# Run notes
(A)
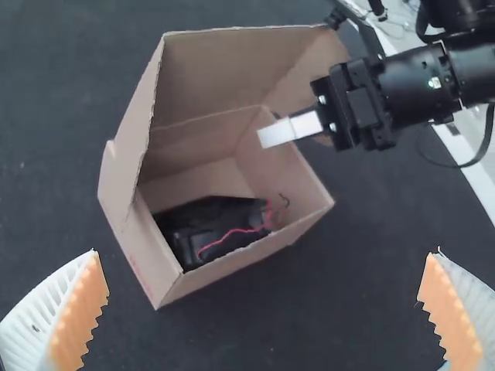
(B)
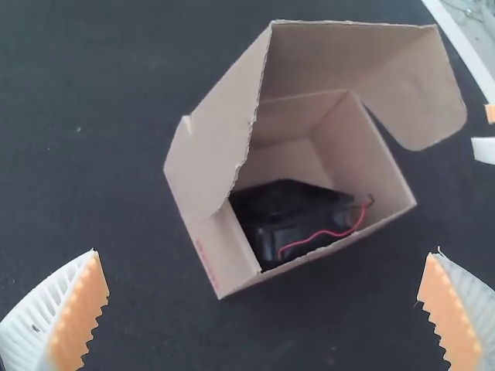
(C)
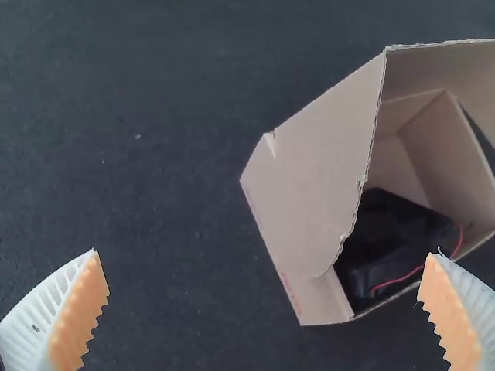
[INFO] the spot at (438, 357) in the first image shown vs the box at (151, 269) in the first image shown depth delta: 14 cm
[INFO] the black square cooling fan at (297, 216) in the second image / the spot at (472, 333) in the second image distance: 22 cm
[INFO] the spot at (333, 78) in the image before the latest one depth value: 34 cm
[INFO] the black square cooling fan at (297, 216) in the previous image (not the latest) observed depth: 31 cm
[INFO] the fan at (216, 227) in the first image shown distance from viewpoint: 33 cm
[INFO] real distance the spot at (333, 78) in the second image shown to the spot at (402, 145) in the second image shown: 10 cm
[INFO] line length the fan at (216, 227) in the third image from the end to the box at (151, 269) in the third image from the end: 6 cm
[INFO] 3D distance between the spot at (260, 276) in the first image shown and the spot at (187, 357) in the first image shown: 12 cm
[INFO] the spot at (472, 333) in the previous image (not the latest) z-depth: 9 cm
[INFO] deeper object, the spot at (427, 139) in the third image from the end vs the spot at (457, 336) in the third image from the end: the spot at (427, 139) in the third image from the end
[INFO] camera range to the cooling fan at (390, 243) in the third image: 27 cm
